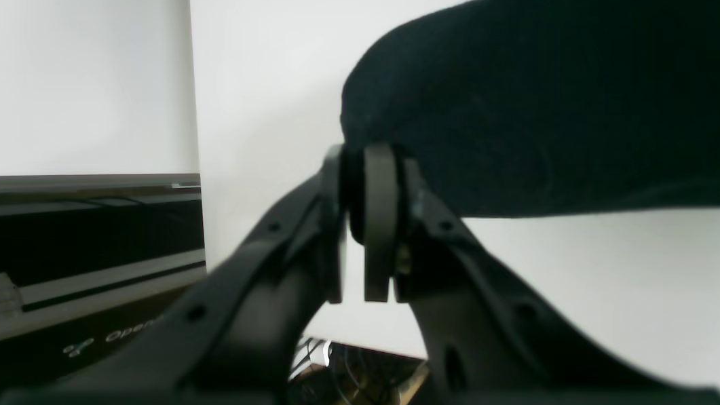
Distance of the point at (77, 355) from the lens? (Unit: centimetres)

~77.0 centimetres

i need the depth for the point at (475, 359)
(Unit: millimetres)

~69 millimetres

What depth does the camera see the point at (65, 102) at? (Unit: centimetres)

~37.5 centimetres

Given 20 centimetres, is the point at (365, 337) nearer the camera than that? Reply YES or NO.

NO

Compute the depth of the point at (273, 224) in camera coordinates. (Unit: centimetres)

~8.8 centimetres

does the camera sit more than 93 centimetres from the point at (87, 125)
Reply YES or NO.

NO

